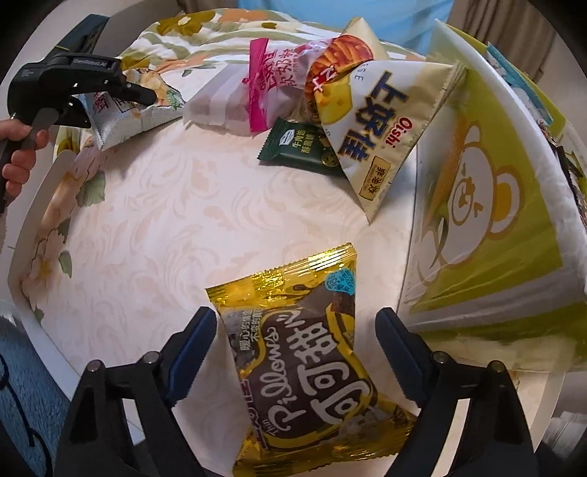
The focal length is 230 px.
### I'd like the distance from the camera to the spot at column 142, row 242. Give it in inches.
5.8 inches.

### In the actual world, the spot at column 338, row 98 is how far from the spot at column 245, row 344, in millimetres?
134 millimetres.

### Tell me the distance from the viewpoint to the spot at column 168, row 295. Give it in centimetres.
13.5 centimetres.

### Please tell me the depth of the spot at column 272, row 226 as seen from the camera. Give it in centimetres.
15.1 centimetres.

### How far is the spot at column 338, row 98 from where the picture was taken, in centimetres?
10.6 centimetres.

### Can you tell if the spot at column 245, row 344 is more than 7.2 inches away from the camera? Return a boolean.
False

